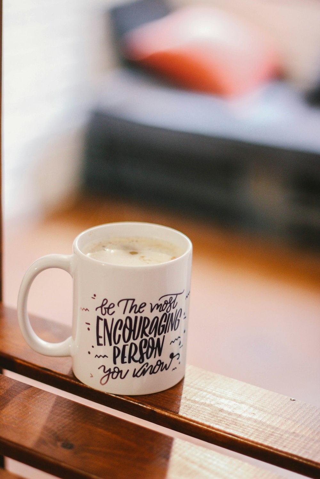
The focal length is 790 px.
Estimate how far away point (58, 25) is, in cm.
177.7
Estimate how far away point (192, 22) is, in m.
1.97
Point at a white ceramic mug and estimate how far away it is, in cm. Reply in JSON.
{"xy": [121, 314], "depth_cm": 53.1}
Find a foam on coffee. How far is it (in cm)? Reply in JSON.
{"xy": [134, 251], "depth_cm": 59.4}
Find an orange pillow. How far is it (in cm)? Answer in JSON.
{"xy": [204, 50], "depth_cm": 187.1}
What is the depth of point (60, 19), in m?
1.78
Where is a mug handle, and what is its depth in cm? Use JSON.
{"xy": [23, 302], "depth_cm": 55.8}
